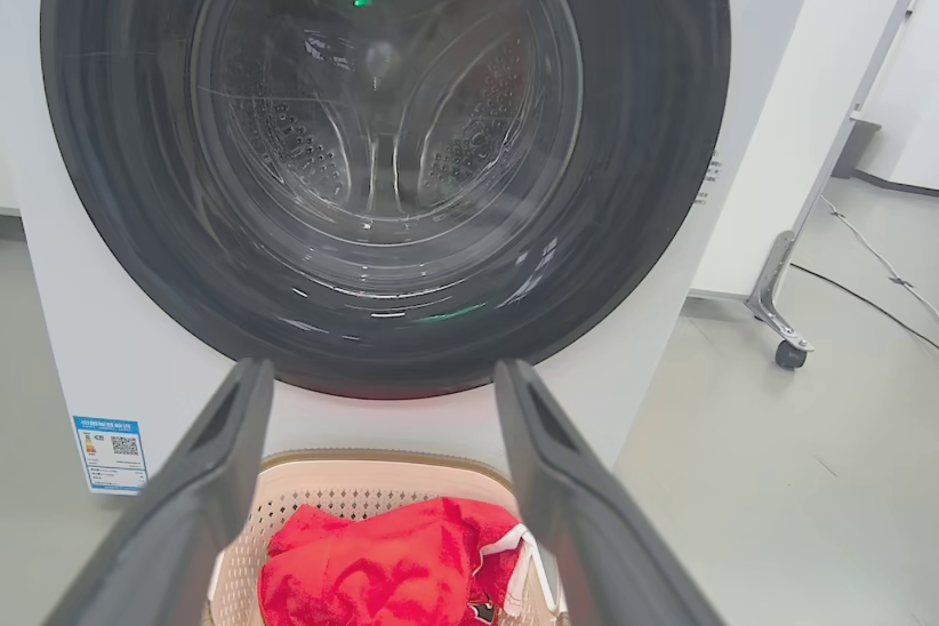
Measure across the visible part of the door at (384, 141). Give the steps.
Actual size ≈ 46.5 cm
Opposite edges: (57, 141), (714, 141)
Size in the image = 714 - 57 = 657 px
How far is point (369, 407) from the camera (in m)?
0.551
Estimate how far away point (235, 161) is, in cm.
45.3
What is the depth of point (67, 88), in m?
0.379
